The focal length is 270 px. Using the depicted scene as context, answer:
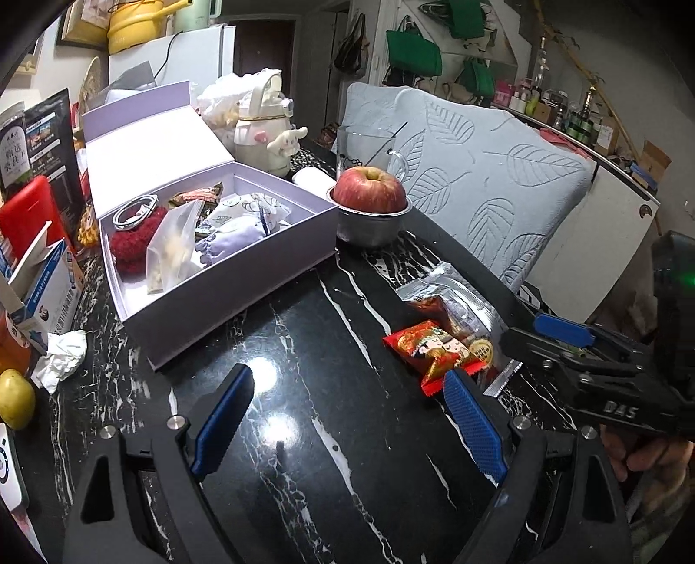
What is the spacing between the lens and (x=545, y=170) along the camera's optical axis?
0.307 meters

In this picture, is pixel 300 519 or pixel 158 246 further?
pixel 158 246

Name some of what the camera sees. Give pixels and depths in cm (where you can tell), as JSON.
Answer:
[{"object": "metal bowl", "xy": [369, 217], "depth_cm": 25.3}, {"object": "open lilac box", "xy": [226, 278], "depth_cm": 18.9}, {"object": "crumpled tissue", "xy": [61, 356]}, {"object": "red packet", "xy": [435, 352], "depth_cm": 17.1}, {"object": "lilac cloth pouch", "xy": [235, 239], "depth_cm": 21.7}, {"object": "white character kettle", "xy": [265, 130], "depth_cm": 33.5}]

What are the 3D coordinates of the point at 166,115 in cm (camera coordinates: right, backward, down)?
(-32.5, -31.8, -32.3)

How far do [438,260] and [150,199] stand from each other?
367mm

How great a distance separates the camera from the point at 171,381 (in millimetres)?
164

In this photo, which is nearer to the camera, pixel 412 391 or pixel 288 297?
pixel 412 391

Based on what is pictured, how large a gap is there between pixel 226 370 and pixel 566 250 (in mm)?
1602

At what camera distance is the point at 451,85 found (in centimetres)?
165.1

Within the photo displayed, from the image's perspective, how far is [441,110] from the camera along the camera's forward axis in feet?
1.438

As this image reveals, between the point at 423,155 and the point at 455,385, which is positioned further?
the point at 423,155

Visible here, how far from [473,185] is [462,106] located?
203 millimetres

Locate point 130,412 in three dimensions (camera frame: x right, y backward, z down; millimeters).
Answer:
(-163, -137, 90)

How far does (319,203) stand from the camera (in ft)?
0.881

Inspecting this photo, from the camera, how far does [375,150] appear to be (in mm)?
323

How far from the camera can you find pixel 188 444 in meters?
0.061

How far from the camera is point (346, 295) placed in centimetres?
24.8

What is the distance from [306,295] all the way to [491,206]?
0.358 metres
